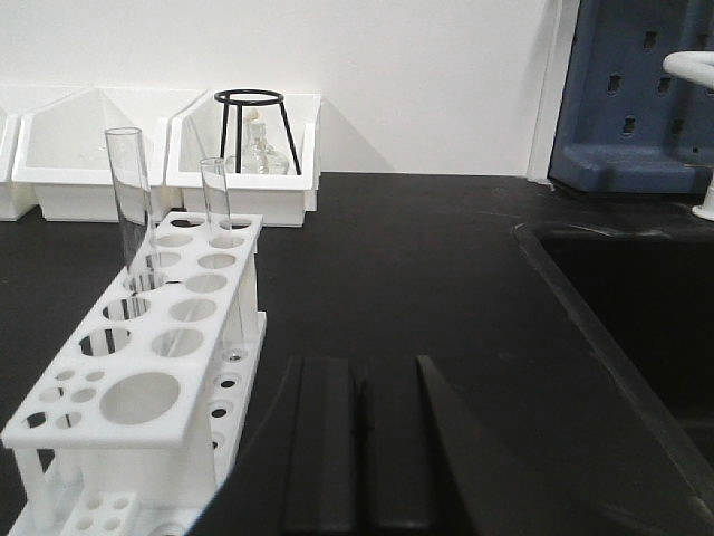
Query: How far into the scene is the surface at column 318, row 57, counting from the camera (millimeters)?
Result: approximately 760 mm
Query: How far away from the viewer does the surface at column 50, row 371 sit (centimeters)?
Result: approximately 24.4 cm
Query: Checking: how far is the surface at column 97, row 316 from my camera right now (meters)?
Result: approximately 0.282 m
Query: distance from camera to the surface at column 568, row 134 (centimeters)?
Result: approximately 78.5 cm
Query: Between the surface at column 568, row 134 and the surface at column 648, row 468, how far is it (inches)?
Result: approximately 21.8 in
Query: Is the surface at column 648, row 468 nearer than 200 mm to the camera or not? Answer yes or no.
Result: no
